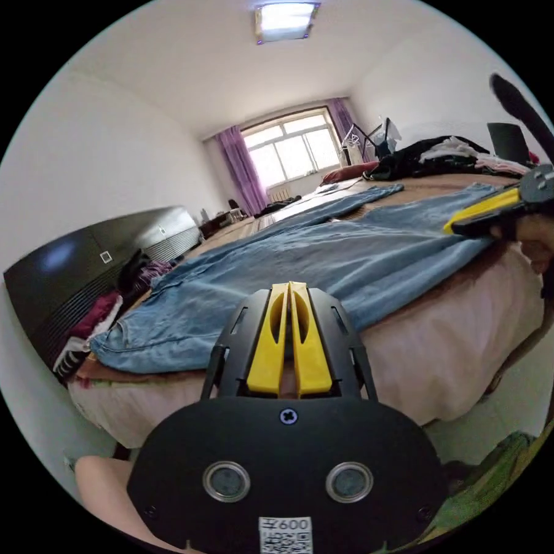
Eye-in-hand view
Tell me the distance from the viewpoint to point <313, 257>. (in centimeters) Just the number.
25
Point <155, 197> — depth (centimeters)? Just the number.
165
Can you tell me whether point <330, 331> or point <355, 138> is closer to the camera?
point <330, 331>
How far into the scene is point <202, 169>, counting from the camera (centimeters)? Just the number.
325
What distance is point <295, 166> from the camera at (centimeters)? Just the number.
411
What depth does the camera see point <361, 363> at (centimeters)? Just the number.
7
Please determine how far apart point <155, 197> and point <313, 257> are. (in centimeters) Just the number.
224
